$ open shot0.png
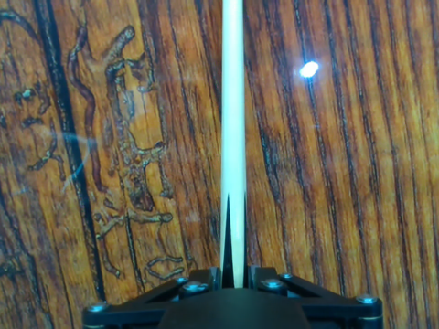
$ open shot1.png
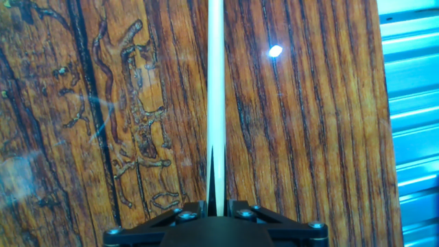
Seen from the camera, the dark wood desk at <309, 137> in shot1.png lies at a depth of thirty-two centimetres.
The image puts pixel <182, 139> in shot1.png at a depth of twenty-nine centimetres.
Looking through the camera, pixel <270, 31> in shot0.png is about twenty-eight centimetres away.
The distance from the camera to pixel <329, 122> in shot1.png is thirty-two centimetres.
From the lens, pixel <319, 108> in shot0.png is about thirty centimetres away.
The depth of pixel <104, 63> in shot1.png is twenty-seven centimetres.
